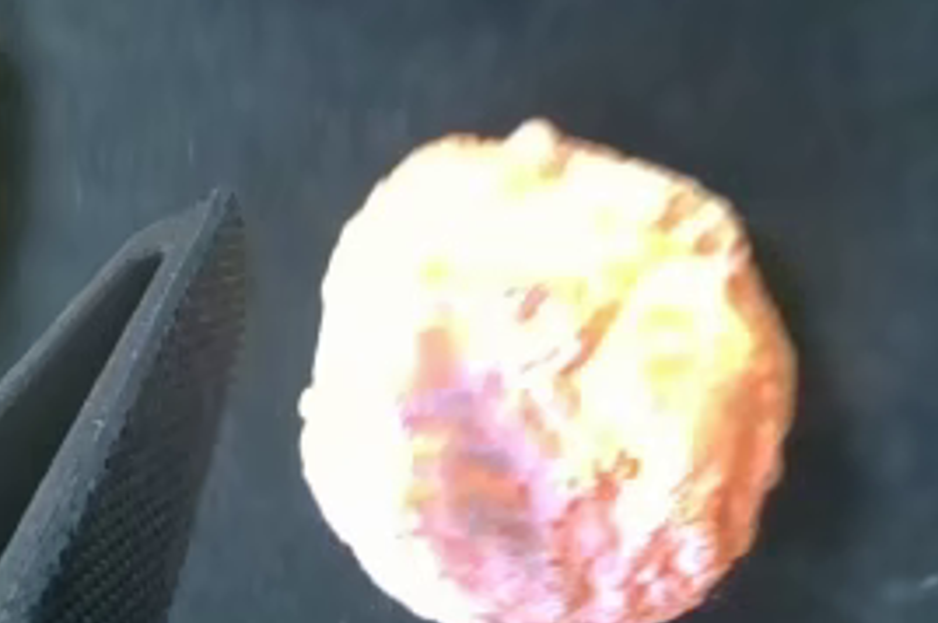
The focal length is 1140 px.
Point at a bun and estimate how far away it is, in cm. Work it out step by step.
Location: (551, 383)
Endpoints: (322, 310), (773, 482)
Size in the image = √((773 − 322)² + (482 − 310)²) = 483 px
Real size ≈ 6.9 cm
Distance from the camera = focal length × real size ÷ size in the image = 1140 × 6.9 ÷ 483 = 16.3 cm
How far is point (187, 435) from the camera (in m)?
0.104
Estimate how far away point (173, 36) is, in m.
0.205
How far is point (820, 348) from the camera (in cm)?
19.1
